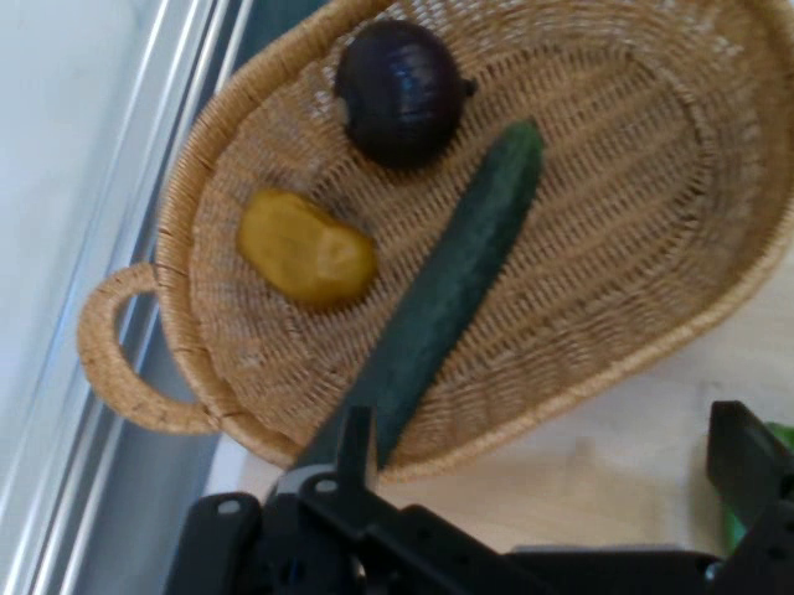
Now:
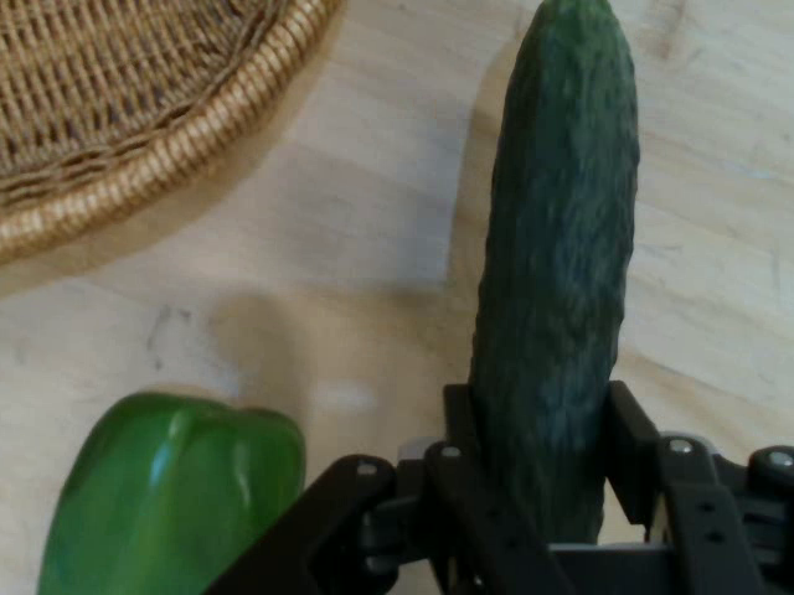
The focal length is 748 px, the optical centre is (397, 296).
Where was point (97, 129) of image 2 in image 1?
[632, 282]
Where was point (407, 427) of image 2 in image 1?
out of view
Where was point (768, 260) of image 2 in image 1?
out of view
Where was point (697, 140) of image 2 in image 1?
out of view
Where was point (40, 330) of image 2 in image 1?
[624, 410]
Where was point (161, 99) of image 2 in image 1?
[668, 255]
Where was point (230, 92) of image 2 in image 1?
[774, 240]
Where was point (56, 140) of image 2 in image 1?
[608, 294]
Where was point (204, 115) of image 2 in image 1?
[762, 256]
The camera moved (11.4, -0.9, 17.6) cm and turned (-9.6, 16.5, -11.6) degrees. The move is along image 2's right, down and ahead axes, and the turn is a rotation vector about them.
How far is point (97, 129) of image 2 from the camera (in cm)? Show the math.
In image 1: (632, 282)
Lens distortion: small
Without the rotation = (632, 282) rotated by (9.6, -16.5, 11.6) degrees = (422, 184)
Disparity in x = 422 - 97 = 325 px
Pixels from centre = 422 - 397 = 25 px
Depth = (focal length * move right - pixels from centre * move ahead) / disparity = (748 * 11.4 - 25 * 17.6) / 325 = (8527.2 - 440) / 325 = 8087.2 / 325 = 24.9 cm
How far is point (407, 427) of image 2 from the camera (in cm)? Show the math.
In image 1: out of view, so can't triangulate
Depth by eye ≈ 24.7 cm
